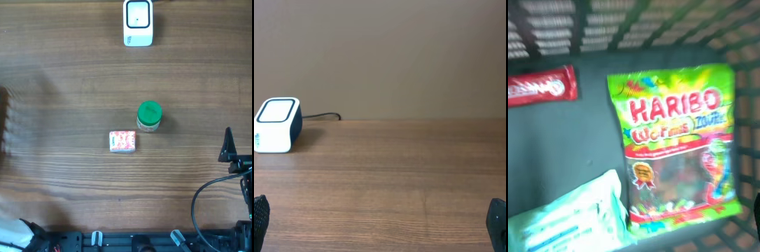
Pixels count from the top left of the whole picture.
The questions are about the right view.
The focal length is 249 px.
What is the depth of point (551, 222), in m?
0.242
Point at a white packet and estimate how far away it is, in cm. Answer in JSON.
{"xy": [575, 214], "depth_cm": 24.8}
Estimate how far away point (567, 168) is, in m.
0.257
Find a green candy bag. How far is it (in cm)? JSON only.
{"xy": [678, 145], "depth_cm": 26.3}
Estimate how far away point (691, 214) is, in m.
0.277
